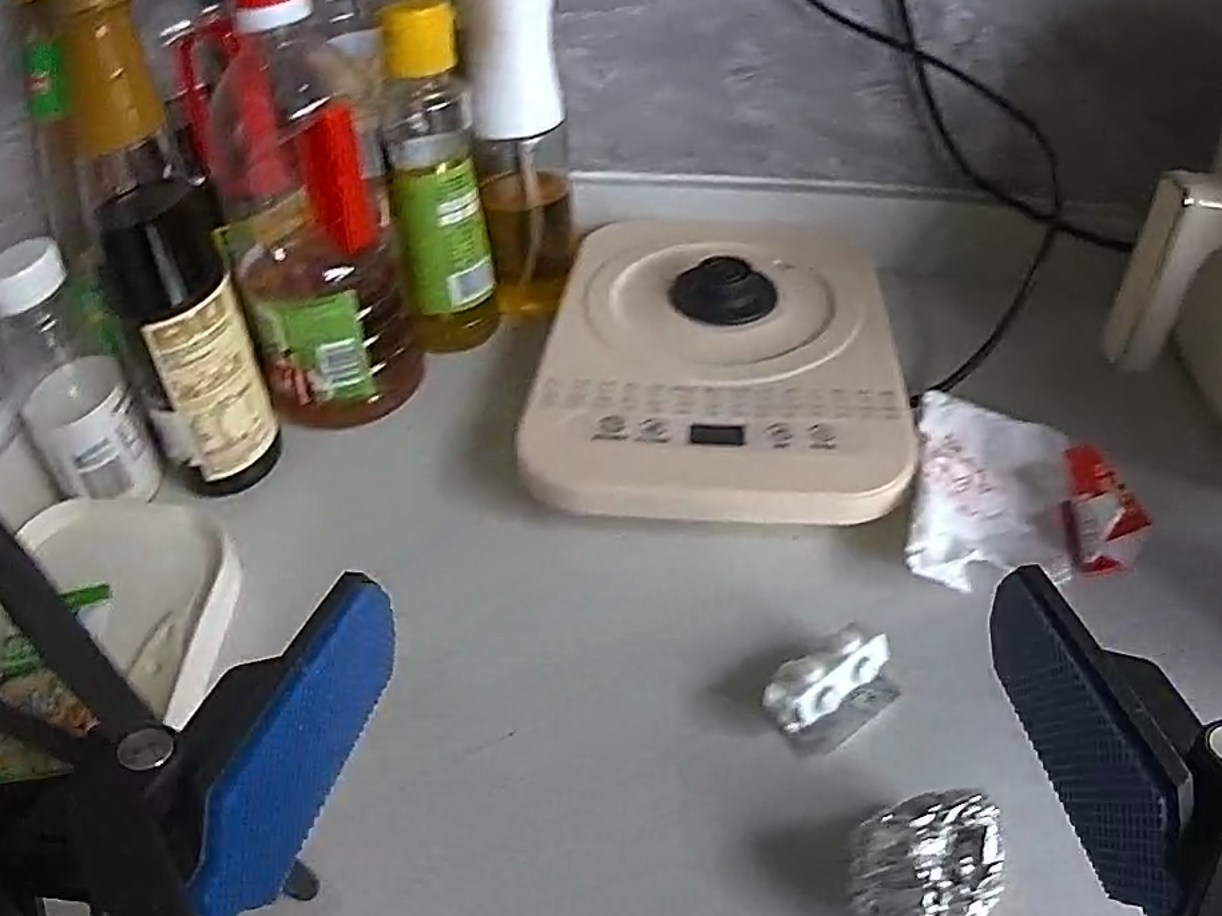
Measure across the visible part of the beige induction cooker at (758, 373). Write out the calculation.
Real size ≈ 17.0 cm
Opposite edges: (537, 366), (902, 379)
Apparent size = sqrt((902 - 537)^2 + (379 - 366)^2) = 365 px
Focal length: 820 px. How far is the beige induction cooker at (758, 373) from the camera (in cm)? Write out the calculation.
Distance = focal length * real size / apparent size = 820 * 17.0 / 365 = 38.2 cm
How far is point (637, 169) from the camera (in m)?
0.494
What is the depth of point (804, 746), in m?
0.255
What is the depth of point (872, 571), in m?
0.316
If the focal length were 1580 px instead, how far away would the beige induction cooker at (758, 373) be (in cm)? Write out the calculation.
Distance = focal length * real size / apparent size = 1580 * 17.0 / 365 = 73.6 cm
